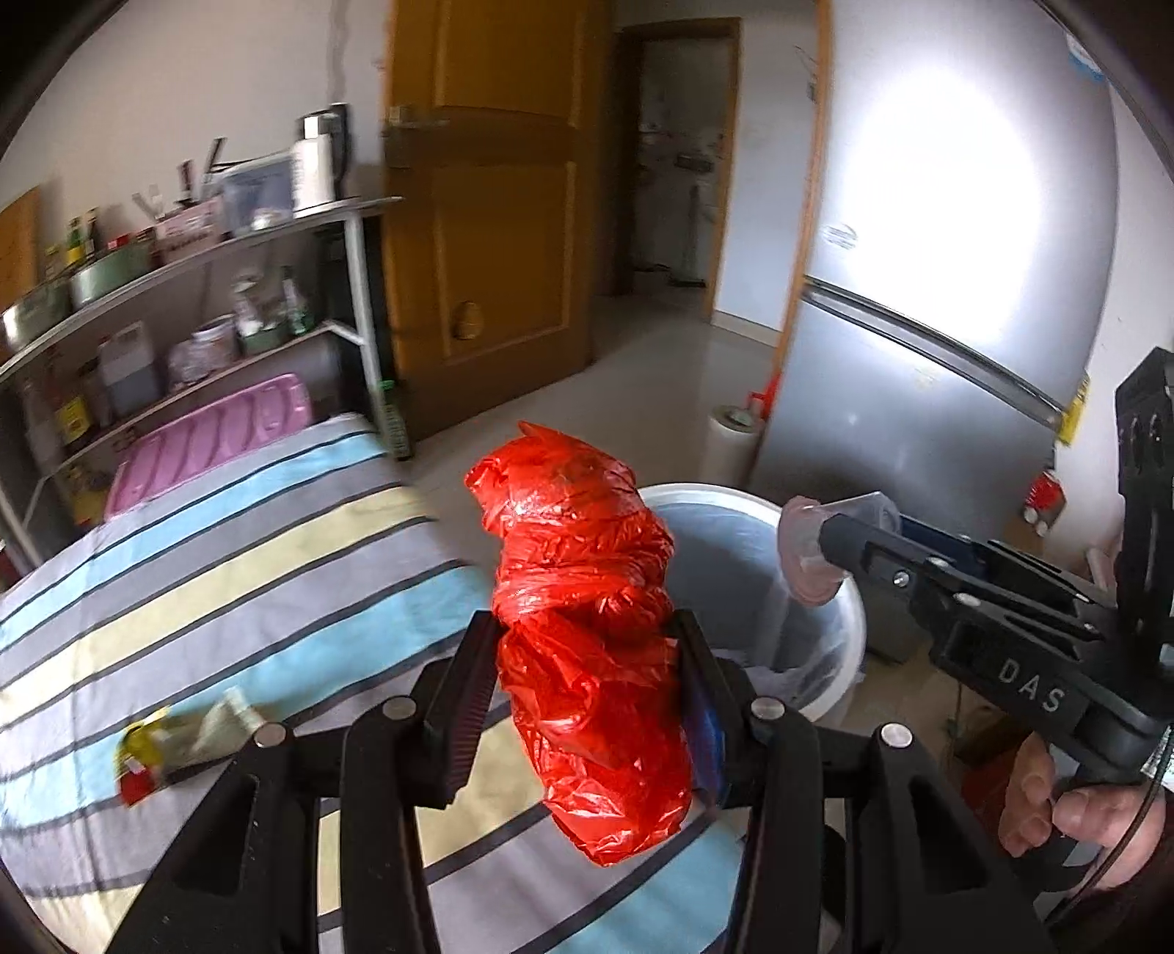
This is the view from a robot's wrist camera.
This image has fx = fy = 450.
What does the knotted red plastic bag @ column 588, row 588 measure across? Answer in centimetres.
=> The knotted red plastic bag @ column 588, row 588: about 4 centimetres.
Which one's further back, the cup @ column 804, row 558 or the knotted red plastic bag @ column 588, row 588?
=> The more distant is the cup.
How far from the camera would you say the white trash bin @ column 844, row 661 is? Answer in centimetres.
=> Close to 27 centimetres.
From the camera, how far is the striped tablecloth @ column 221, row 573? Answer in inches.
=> It's about 10 inches away.
